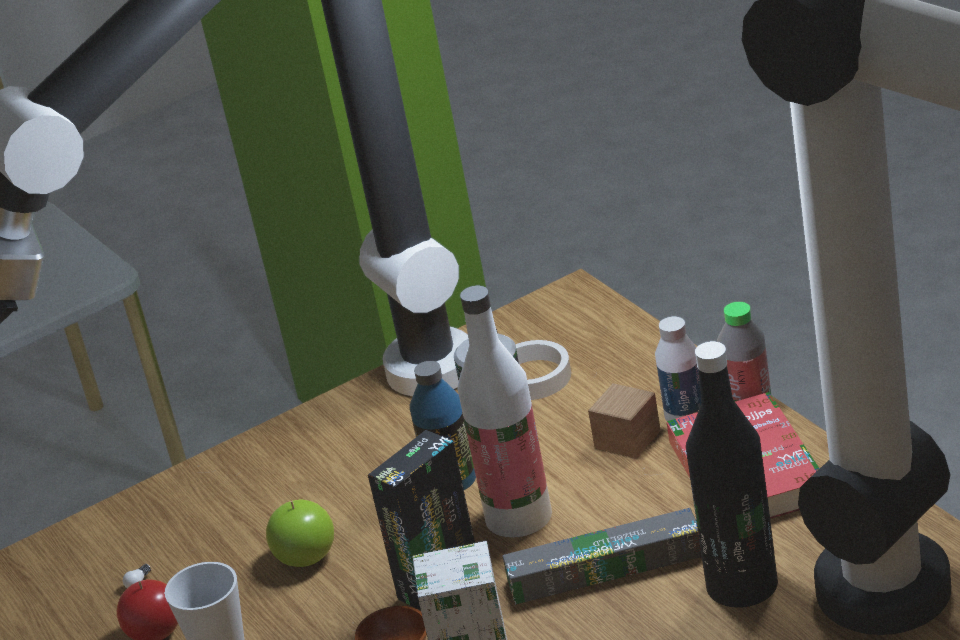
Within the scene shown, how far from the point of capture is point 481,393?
2.450 meters

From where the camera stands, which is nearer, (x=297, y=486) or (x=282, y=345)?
(x=297, y=486)

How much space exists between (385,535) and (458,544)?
8.8 cm

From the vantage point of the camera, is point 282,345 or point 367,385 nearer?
point 367,385

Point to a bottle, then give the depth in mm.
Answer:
(500, 427), 2468 mm

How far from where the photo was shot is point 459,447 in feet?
8.558

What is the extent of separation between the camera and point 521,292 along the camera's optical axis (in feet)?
14.812

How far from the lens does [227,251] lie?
4845mm

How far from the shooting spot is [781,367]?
163.56 inches

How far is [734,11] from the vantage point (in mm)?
5393

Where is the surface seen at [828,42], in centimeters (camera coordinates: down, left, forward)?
(-23.7, -29.7, 195.3)

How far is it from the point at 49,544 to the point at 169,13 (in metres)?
0.676

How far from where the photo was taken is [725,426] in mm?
2281

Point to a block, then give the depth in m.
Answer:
[624,420], 2.608 m

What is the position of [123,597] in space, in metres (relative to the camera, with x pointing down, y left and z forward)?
(0.301, 0.387, 2.481)

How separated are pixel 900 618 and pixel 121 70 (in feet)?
3.204

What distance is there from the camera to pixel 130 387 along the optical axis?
4.463 metres

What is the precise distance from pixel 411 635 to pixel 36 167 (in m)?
0.628

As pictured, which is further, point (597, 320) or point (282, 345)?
point (282, 345)
